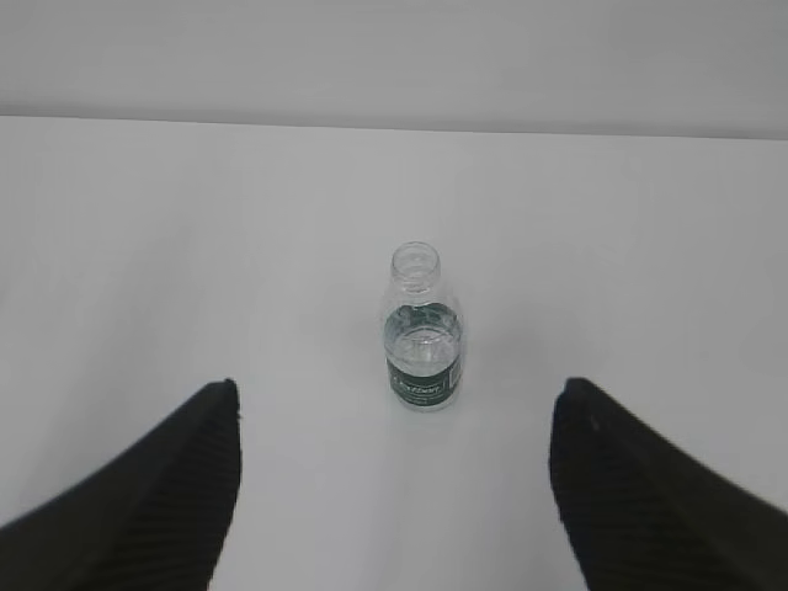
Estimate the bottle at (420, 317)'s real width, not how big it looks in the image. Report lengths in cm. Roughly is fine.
6 centimetres
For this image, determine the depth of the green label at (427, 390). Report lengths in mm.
443 millimetres
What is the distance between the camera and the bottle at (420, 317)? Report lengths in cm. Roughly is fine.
40 centimetres
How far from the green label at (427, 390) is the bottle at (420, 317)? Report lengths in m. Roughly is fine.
0.07 metres
